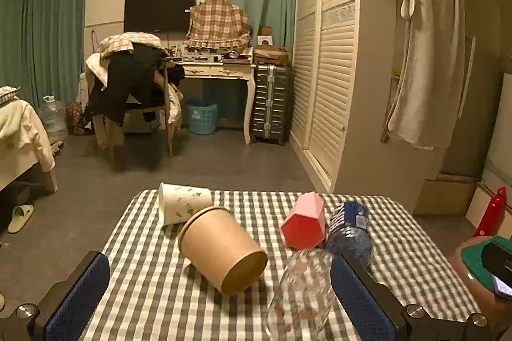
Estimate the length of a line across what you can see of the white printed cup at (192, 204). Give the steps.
Real size ≈ 9.0 cm
Endpoints: (158, 204), (213, 204)
Size in pixels = 213 − 158 = 55 px
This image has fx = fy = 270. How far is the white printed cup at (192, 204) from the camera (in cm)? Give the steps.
Distance = focal length × real size / size in pixels = 270 × 9.0 / 55 = 44.2 cm
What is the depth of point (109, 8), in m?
2.318
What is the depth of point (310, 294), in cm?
22.0
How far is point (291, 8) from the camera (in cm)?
219.3
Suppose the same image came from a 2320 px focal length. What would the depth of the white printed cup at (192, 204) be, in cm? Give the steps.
Distance = focal length × real size / size in pixels = 2320 × 9.0 / 55 = 379.6 cm
